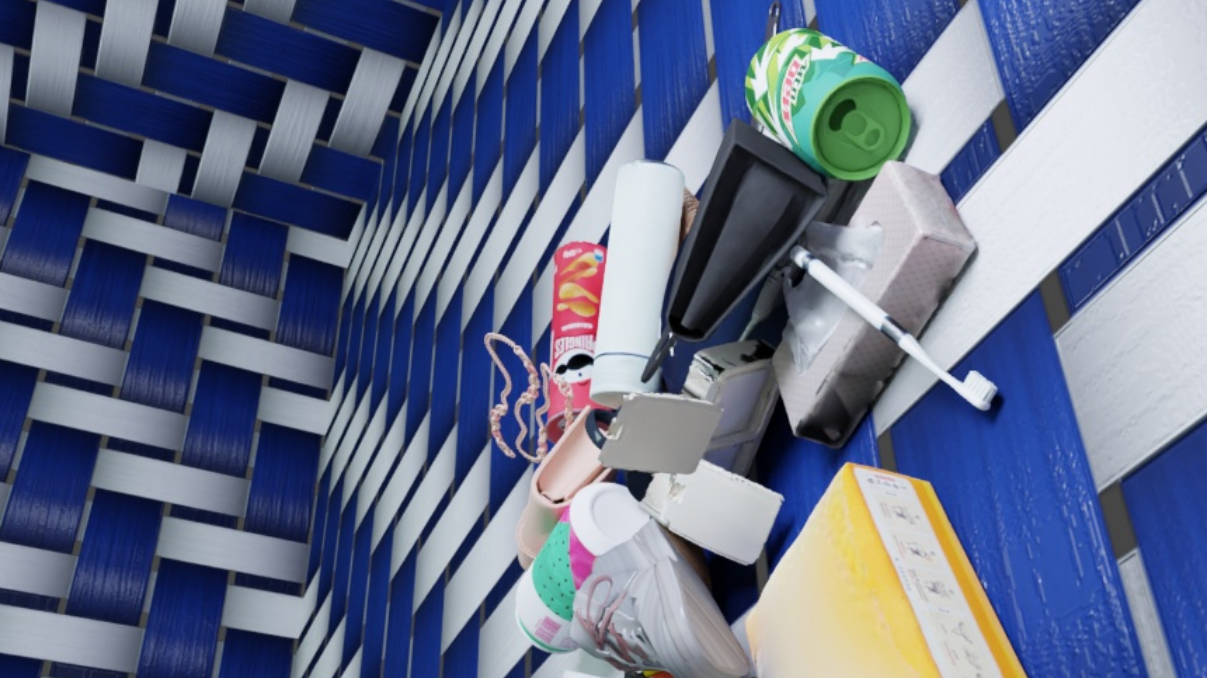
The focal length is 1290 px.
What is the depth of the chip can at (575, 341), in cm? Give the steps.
Edge pixels: (567, 242), (556, 440)
Physical size across the line of sight ~ 21.3 cm
Size in pixels = sqrt((567 - 556)**2 + (440 - 242)**2) = 198 px
Distance = focal length * physical size / size in pixels = 1290 * 21.3 / 198 = 138.8 cm
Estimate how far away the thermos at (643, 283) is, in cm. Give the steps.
Edge pixels: (646, 159), (614, 408)
Physical size across the line of sight ~ 23.2 cm
Size in pixels = sqrt((646 - 614)**2 + (408 - 159)**2) = 251 px
Distance = focal length * physical size / size in pixels = 1290 * 23.2 / 251 = 119.2 cm
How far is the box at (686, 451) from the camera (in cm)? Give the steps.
Edge pixels: (741, 340), (741, 565)
Physical size across the line of sight ~ 16.2 cm
Size in pixels = 565 - 340 = 225 px
Distance = focal length * physical size / size in pixels = 1290 * 16.2 / 225 = 92.9 cm
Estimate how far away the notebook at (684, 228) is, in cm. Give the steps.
Edge pixels: (692, 192), (658, 390)
Physical size across the line of sight ~ 19.4 cm
Size in pixels = sqrt((692 - 658)**2 + (390 - 192)**2) = 201 px
Distance = focal length * physical size / size in pixels = 1290 * 19.4 / 201 = 124.5 cm
